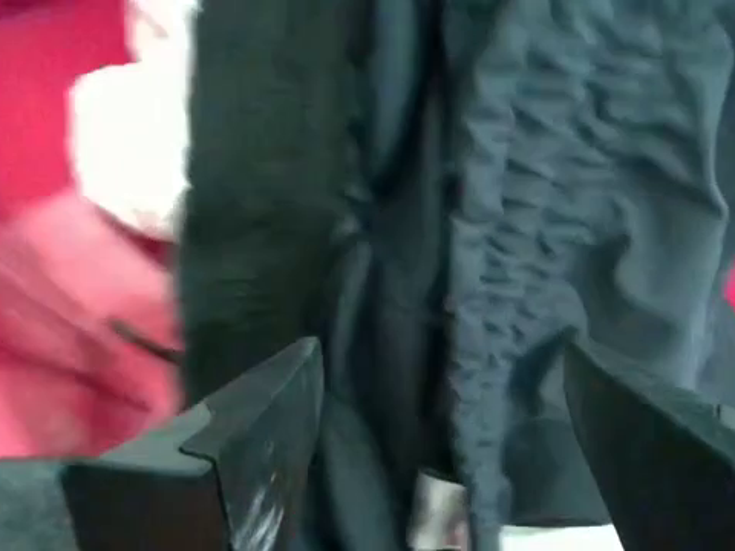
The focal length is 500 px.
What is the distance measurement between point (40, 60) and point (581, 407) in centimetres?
40.2

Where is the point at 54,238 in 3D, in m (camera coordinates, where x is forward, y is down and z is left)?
(0.308, -0.023, 0.188)

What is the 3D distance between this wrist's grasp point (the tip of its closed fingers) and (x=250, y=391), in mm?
47

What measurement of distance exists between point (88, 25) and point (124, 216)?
16.6cm

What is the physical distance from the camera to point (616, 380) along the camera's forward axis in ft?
0.268

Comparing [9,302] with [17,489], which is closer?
[17,489]

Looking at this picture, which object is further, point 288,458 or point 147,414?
point 147,414

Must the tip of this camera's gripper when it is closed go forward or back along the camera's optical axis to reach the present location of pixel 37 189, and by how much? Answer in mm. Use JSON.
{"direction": "forward", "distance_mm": 207}

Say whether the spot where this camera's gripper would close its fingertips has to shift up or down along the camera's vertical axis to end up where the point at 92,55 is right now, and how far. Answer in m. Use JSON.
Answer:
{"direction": "up", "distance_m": 0.174}

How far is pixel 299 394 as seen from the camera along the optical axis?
86 mm

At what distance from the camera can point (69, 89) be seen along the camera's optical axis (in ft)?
1.129

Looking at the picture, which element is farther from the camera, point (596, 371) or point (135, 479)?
point (596, 371)

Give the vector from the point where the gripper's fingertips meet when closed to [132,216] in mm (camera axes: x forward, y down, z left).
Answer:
(193, -54, 156)

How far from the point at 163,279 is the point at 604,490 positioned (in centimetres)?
28.6

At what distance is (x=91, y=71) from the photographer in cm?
35.4

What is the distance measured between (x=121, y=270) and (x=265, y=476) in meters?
0.276

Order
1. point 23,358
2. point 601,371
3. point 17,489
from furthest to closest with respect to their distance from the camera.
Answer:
1. point 23,358
2. point 601,371
3. point 17,489

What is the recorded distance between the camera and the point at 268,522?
75 millimetres

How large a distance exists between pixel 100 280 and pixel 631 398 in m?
0.306

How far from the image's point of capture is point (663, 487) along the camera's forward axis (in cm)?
7.0

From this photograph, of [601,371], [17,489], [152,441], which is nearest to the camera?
[17,489]

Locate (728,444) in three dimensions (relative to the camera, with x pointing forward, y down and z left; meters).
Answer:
(0.060, 0.022, -0.046)

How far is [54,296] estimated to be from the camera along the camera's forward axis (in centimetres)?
29.7

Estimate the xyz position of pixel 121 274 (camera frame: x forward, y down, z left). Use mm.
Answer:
(310, 0, 149)

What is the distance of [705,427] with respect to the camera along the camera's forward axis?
0.211 ft

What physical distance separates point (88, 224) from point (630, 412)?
12.80 inches

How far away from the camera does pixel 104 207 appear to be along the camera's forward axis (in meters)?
0.313
